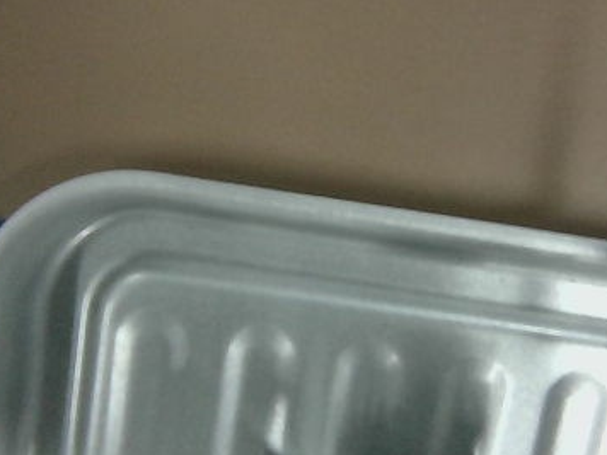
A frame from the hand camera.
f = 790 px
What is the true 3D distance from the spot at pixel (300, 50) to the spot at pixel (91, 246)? 50 mm.
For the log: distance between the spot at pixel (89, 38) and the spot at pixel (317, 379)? 73 mm.
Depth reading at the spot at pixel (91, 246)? 141 mm.
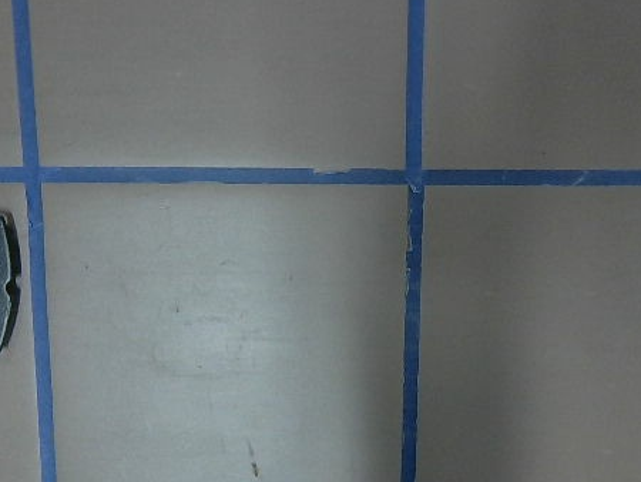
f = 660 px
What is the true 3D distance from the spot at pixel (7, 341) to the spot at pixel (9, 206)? 88 mm.
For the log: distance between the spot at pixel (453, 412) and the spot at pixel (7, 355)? 296 mm.
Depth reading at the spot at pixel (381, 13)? 410 mm.
